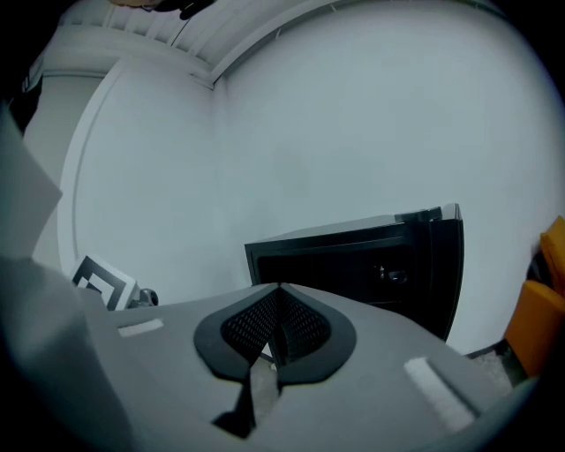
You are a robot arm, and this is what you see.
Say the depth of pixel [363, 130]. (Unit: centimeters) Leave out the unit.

47.3

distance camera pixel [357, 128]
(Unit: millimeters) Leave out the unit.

483

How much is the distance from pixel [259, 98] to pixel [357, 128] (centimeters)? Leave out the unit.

72.6

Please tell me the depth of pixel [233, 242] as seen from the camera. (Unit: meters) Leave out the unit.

0.928

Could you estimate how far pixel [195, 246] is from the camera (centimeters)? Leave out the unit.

78.8

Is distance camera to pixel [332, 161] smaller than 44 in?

Yes.

